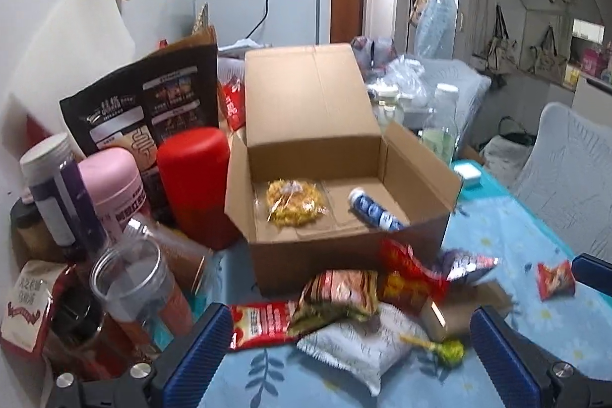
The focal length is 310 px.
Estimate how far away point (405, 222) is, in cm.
45.9
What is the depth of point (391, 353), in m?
0.249
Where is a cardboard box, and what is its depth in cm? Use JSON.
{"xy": [312, 124], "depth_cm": 49.3}
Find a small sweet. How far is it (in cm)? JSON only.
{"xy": [295, 203], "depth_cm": 43.8}
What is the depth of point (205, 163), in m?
0.328
